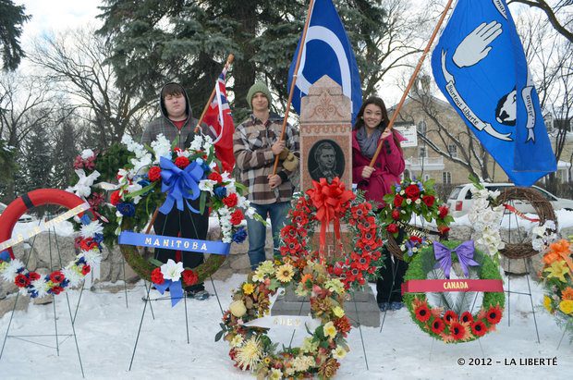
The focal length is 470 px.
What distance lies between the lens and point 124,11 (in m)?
10.6

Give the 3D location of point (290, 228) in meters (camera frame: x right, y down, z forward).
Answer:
(0.03, 0.32, 3.80)

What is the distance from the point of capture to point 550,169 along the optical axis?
4102 millimetres

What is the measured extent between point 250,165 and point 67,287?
2.03 metres

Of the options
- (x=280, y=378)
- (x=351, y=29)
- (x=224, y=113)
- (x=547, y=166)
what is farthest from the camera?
(x=351, y=29)

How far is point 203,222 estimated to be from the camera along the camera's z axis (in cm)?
447

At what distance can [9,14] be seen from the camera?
490 inches

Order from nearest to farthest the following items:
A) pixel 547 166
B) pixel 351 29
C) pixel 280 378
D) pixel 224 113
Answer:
pixel 280 378 → pixel 547 166 → pixel 224 113 → pixel 351 29

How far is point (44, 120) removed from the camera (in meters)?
27.0

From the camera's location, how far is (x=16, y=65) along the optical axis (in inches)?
507

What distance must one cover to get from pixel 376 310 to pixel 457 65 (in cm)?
235

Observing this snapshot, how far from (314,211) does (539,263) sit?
3.00 metres

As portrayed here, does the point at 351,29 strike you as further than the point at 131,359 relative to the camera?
Yes

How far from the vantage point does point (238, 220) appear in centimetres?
334

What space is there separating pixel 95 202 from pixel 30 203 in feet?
1.39

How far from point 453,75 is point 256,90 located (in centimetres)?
190

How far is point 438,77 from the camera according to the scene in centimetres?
436

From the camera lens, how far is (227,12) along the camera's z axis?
416 inches

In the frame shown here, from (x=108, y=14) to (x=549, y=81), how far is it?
45.9ft

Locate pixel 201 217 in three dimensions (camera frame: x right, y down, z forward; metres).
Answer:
(-0.81, 0.26, 4.42)

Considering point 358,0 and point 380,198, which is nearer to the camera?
point 380,198

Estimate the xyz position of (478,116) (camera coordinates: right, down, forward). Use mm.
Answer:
(1765, -672, 4289)

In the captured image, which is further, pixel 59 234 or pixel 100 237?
pixel 59 234
